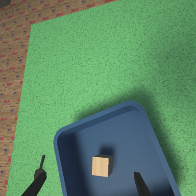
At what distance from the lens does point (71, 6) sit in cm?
143.3

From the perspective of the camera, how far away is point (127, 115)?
0.28m

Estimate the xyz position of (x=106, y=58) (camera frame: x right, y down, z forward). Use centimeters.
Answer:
(2.0, -9.6, 33.2)

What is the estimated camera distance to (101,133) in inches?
11.43

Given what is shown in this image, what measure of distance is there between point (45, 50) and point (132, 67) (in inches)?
10.19

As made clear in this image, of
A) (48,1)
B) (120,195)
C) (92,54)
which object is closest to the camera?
(120,195)

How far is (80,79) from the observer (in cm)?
34.4

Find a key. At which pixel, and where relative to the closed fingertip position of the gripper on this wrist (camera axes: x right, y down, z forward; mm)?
(40,168), offset (-122, 97, 210)

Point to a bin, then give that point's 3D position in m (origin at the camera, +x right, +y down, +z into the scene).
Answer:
(118, 142), at (0.042, 0.088, 0.273)

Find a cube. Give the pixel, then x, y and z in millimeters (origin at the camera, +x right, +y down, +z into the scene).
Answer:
(102, 165), at (8, 119, 245)

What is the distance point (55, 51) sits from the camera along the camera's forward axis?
394 mm

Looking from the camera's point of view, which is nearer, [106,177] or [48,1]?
[106,177]

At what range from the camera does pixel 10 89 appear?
1.47 metres

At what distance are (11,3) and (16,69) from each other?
96.6cm

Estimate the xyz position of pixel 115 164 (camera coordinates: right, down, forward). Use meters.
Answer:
(0.035, 0.128, 0.266)

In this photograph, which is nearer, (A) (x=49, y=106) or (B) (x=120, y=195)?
(B) (x=120, y=195)

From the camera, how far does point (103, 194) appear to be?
0.26 m

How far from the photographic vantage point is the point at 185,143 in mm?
233

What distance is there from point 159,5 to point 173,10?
36mm

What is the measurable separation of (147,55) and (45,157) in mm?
325
